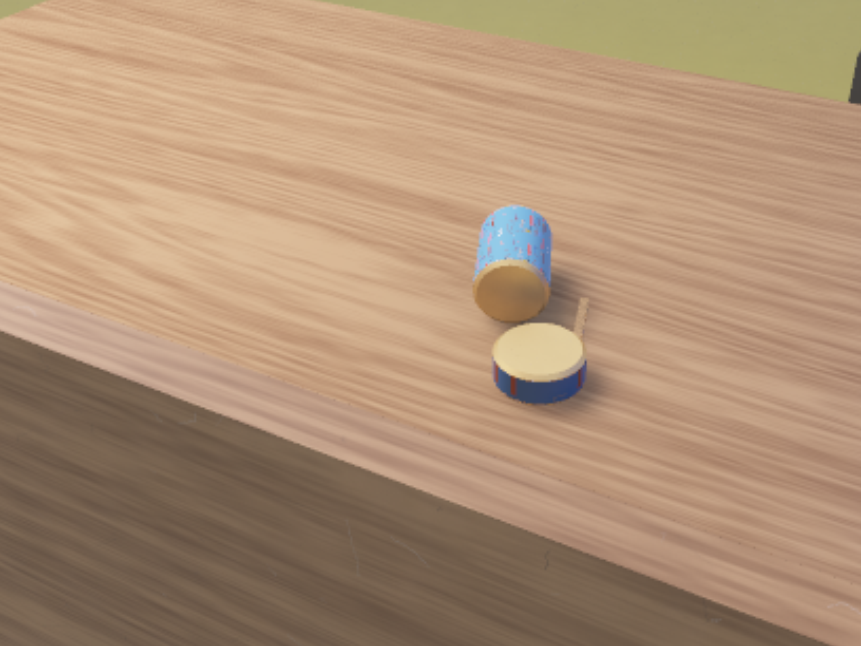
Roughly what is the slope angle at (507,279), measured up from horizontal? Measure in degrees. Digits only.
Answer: 90
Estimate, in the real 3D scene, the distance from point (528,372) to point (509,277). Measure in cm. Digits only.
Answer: 12.1
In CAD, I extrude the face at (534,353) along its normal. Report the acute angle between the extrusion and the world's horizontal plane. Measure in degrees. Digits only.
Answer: 90
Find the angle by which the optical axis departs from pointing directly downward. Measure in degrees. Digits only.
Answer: 54
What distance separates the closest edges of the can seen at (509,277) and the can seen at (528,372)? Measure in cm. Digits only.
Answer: 3.8
